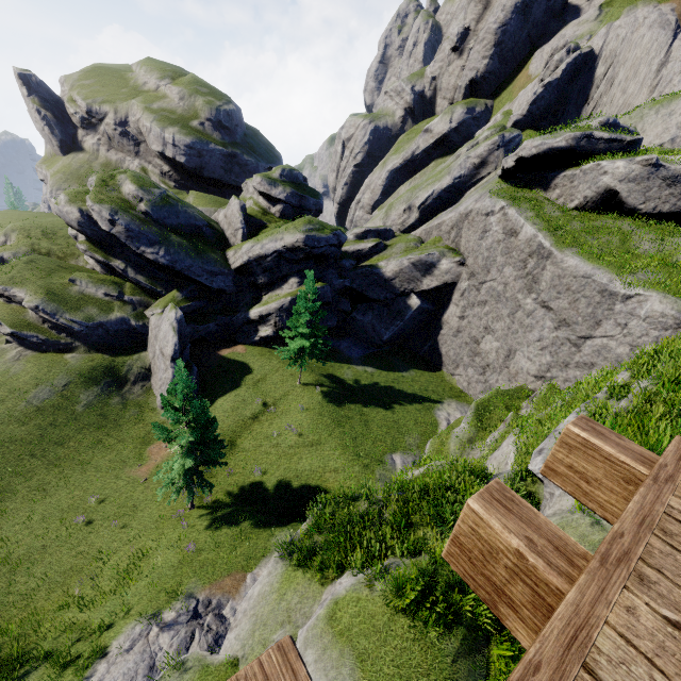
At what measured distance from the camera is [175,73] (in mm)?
56938

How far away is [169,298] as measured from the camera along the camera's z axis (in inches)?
1367

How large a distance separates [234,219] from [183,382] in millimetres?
24784

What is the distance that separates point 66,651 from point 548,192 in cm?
4269

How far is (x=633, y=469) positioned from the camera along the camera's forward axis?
2.26 meters

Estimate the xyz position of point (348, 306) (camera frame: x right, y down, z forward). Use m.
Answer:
(0.90, -3.79, 38.47)

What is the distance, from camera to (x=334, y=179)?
233ft

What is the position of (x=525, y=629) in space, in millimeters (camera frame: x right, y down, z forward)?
(896, 1403, 1653)

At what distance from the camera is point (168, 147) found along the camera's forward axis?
49719 mm

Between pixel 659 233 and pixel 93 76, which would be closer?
pixel 659 233

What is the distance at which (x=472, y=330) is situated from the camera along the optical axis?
33.6m

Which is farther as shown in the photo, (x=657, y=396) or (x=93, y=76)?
(x=93, y=76)

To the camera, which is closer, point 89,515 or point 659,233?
point 89,515

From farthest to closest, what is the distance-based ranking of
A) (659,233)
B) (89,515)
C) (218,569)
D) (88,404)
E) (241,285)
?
1. (241,285)
2. (88,404)
3. (659,233)
4. (89,515)
5. (218,569)

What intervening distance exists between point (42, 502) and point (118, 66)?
84782mm

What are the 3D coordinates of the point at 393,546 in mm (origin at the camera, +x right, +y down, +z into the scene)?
(1612, 6302, 10422)

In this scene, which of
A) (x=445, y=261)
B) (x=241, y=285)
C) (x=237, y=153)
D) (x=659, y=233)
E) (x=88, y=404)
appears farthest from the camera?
(x=237, y=153)

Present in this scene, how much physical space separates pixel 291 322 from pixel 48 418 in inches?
825

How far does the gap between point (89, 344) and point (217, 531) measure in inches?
959

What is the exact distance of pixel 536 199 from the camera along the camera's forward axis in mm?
29219

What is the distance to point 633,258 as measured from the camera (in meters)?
23.2

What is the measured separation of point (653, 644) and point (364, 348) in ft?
128

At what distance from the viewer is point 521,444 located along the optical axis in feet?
56.1
